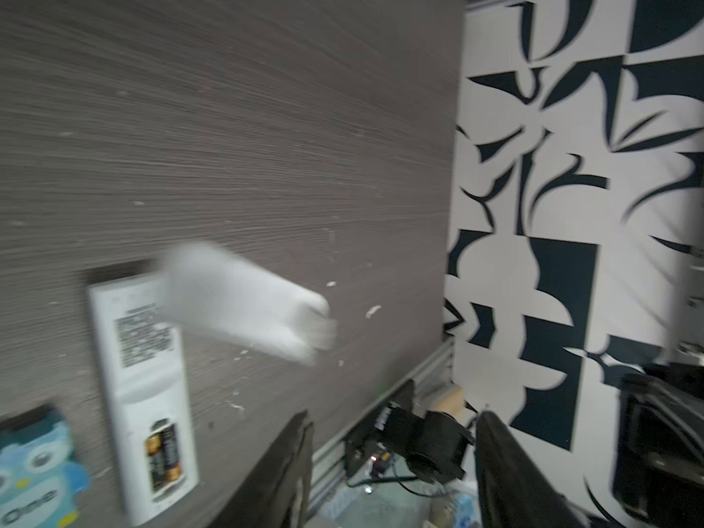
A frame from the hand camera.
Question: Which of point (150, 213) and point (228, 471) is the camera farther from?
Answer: Point (228, 471) is the more distant one.

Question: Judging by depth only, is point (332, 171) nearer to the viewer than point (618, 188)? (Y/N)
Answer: Y.

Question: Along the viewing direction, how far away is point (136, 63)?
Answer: Approximately 9.5 in.

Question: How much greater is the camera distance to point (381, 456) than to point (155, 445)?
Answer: It's 11.5 in farther away.

